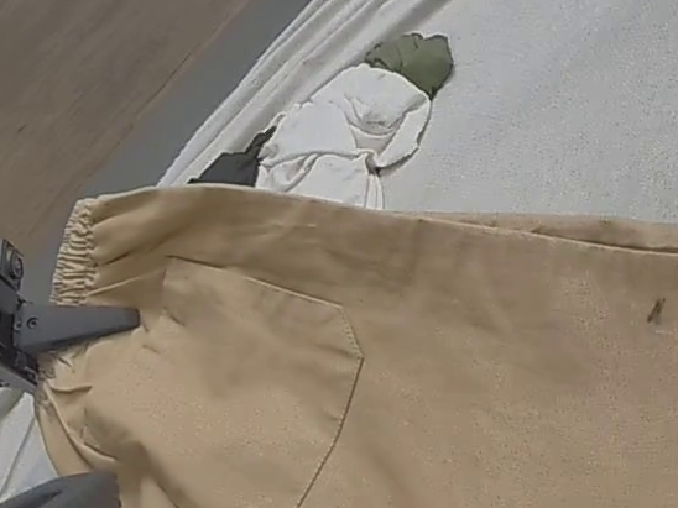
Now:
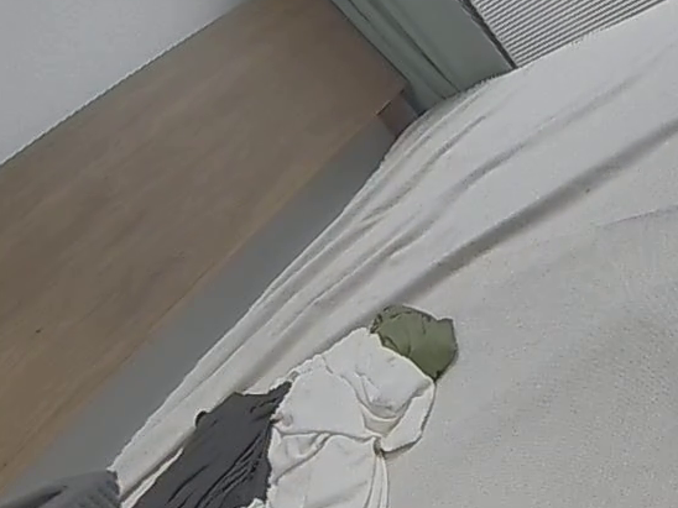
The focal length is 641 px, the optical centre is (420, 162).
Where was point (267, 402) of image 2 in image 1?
[255, 147]
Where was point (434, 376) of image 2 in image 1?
[430, 91]
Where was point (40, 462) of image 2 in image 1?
[36, 263]
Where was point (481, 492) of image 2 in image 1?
[485, 185]
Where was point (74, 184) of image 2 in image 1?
out of view
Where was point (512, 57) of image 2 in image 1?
out of view
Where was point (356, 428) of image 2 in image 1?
[346, 146]
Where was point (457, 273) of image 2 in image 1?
[452, 0]
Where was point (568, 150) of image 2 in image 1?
out of view
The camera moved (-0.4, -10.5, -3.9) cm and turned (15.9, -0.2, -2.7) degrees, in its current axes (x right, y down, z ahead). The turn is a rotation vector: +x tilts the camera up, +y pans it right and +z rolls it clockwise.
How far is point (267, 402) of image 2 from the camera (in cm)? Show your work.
Match in image 1: (255, 147)
Lens distortion: too large to triangulate
Depth by eye ≈ 65.3 cm
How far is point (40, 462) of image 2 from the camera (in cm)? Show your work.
Match in image 1: (36, 263)
Lens distortion: too large to triangulate
Depth by eye ≈ 86.0 cm
